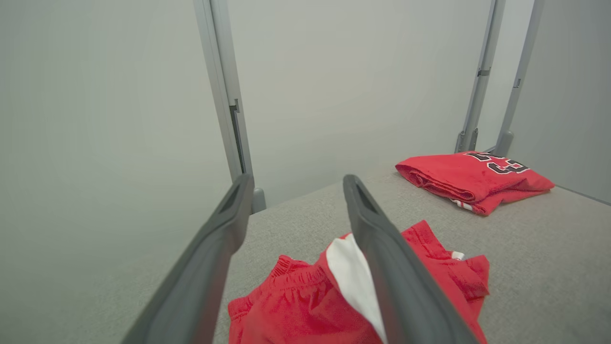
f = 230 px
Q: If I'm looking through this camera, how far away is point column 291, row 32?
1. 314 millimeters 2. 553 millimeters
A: 2
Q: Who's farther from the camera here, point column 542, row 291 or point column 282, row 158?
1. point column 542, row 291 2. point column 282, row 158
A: 2
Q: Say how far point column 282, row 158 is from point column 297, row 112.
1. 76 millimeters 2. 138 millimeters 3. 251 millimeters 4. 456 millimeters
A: 2
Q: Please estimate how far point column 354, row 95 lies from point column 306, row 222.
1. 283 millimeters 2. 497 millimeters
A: 2
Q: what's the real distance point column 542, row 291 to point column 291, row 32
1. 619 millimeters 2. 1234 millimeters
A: 1
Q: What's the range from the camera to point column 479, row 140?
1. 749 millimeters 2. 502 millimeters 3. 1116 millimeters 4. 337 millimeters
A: 3
